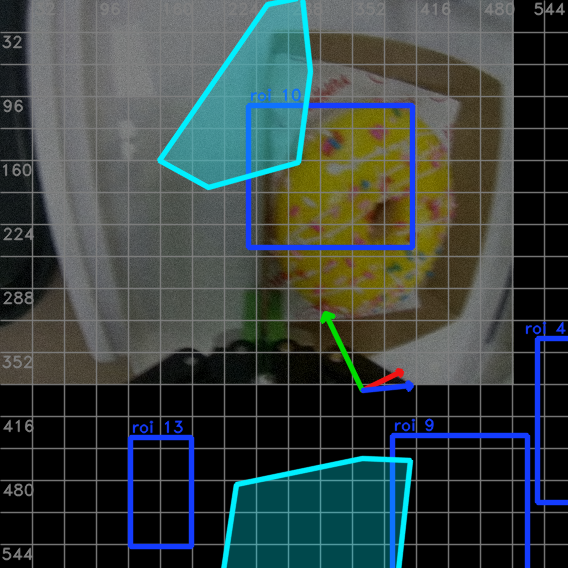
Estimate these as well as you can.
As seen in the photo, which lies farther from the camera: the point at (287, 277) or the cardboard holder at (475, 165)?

the cardboard holder at (475, 165)

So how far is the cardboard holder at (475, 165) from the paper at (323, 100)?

0.099 m

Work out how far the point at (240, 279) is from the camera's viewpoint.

0.145 m

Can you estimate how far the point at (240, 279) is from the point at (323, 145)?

0.071 m

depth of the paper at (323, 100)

0.125 m

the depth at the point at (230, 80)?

0.123 m

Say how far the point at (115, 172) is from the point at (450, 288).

0.191 m

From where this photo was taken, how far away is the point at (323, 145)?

0.112 m

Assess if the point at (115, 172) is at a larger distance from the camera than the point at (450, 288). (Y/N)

N

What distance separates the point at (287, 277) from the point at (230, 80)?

0.079 m

